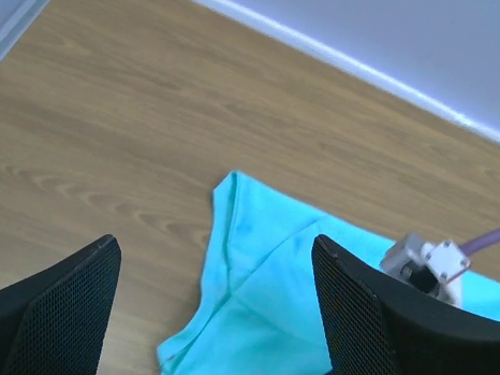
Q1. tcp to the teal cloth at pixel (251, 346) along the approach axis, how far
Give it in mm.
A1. 49 mm

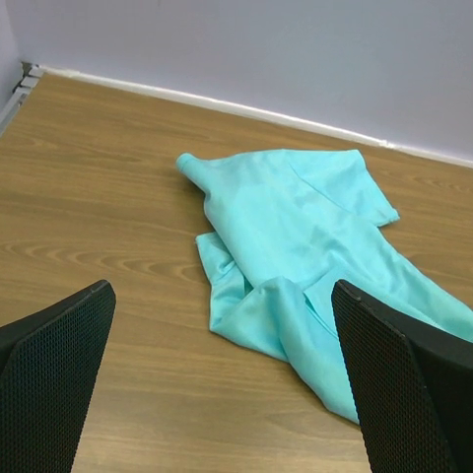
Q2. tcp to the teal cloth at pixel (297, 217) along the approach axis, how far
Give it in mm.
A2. 244 mm

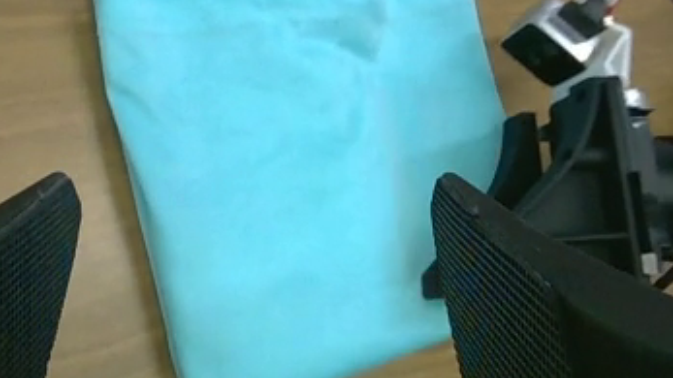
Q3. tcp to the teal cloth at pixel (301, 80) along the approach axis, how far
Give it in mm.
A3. 174 mm

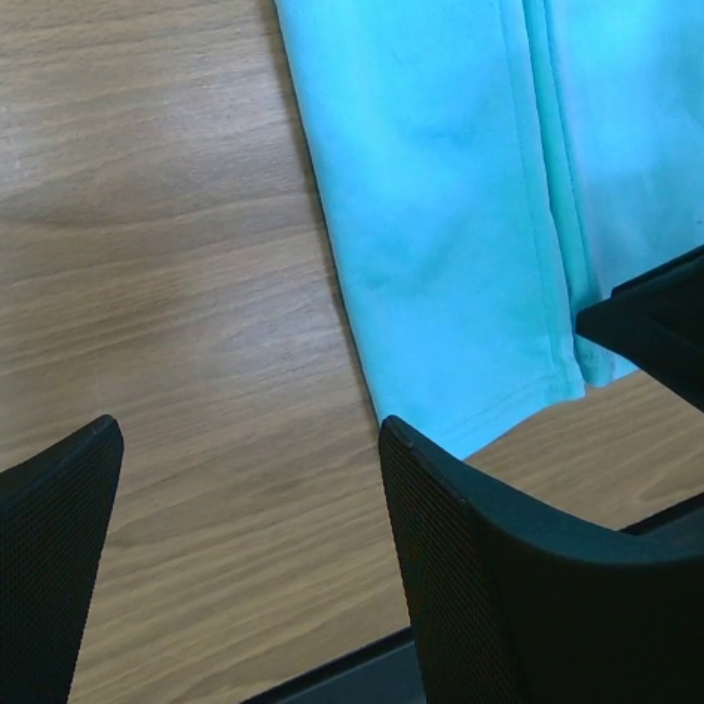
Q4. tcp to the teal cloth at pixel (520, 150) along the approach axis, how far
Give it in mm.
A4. 158 mm

